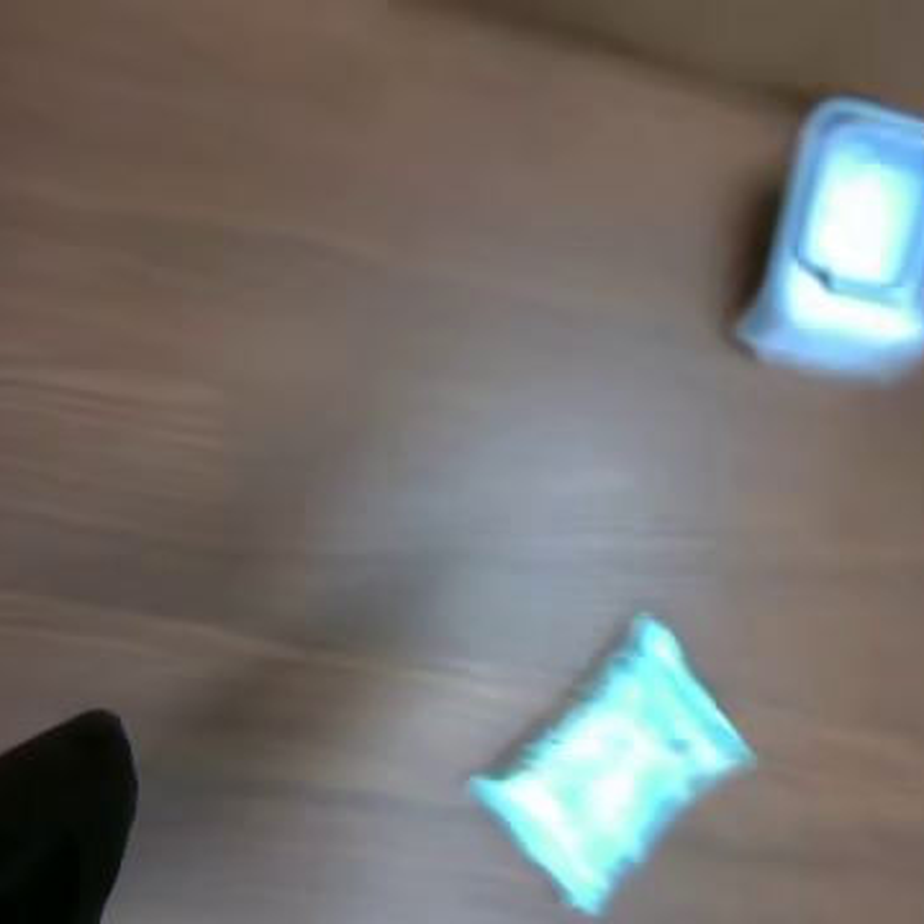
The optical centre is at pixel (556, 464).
(1) x, y, z in mm of the packet relative to the camera (x right, y forward, z up)?
Solution: [31, 436, -151]
(2) Report the vector from the camera to the scanner as three numbers in mm, with axes x right, y forward, z up.
Solution: [164, 449, 124]
